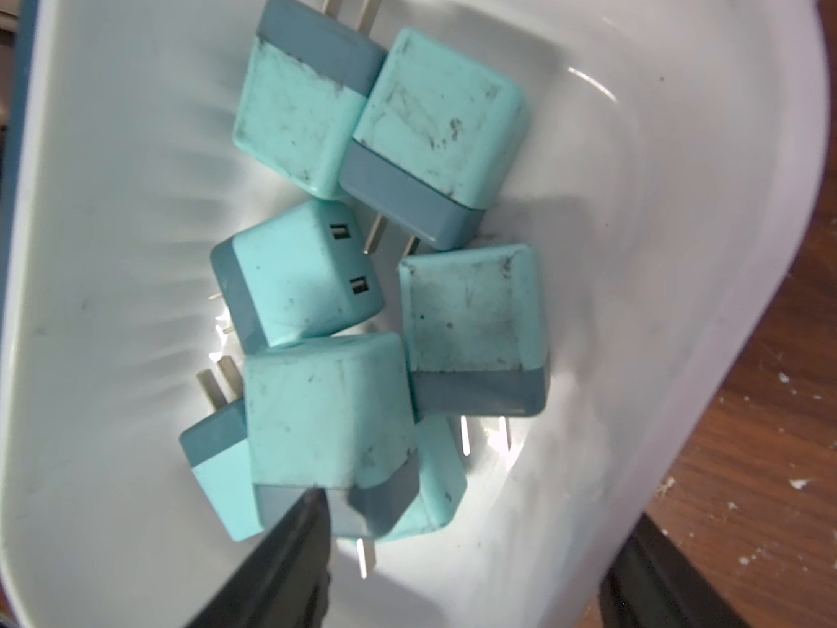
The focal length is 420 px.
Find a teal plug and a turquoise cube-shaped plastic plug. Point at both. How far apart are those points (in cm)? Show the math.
Teal plug: pixel (327, 388), depth ≈ 10.6 cm
Turquoise cube-shaped plastic plug: pixel (294, 271), depth ≈ 12.4 cm
Offset across the image ≈ 3.1 cm
Depth offset = 12.4 − 10.6 = 1.8 cm
Straight-line distance = √(offset across the image² + depth offset²) = √(3.1² + 1.8²) = 3.6 cm
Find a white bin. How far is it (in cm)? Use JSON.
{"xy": [113, 535], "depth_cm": 14.6}
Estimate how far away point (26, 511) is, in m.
0.126
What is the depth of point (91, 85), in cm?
10.6
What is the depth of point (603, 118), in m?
0.122
